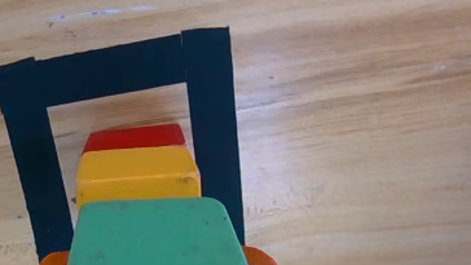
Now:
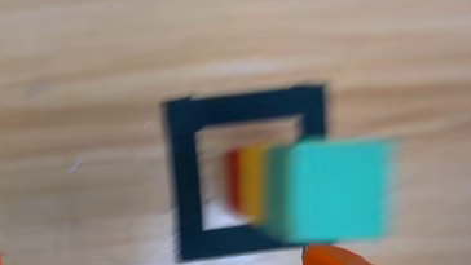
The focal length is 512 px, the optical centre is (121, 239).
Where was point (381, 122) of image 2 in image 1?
[311, 79]
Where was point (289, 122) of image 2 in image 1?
[179, 86]
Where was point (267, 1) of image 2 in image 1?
out of view
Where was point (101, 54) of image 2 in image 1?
out of view
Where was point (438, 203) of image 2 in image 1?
[388, 189]
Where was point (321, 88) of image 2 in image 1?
[223, 34]
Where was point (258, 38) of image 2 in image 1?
out of view
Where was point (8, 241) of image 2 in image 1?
out of view
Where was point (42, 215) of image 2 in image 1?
out of view
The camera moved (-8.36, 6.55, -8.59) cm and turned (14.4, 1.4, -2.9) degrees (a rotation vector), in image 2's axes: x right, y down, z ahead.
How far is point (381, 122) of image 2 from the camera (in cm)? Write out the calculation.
In image 1: (311, 79)
Lens distortion: small
Corrected for the turn = (311, 79) rotated by (-14.4, -1.4, 2.9) degrees = (294, 222)
Shift in y = 222 − 122 = 100 px
Pixels from centre = 222 − 239 = -17 px
Depth = (focal length × move down − pixels from centre × move ahead) / shift = (512 × 6.55 − (-17) × (-8.59)) / 100 = (3353.6 − 146.03) / 100 = 3207.57 / 100 = 32.1 cm
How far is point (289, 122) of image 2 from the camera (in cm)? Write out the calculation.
In image 1: (179, 86)
Lens distortion: small
Corrected for the turn = (179, 86) rotated by (-14.4, -1.4, 2.9) degrees = (168, 222)
Shift in x = 168 − 289 = -121 px
Pixels from centre = 168 − 121 = 47 px
Depth = (focal length × move right − pixels from centre × move ahead) / shift = (512 × (-8.36) − 47 × (-8.59)) / (-121) = (-4280.32 − (-403.73)) / (-121) = -3876.59 / (-121) = 32.0 cm
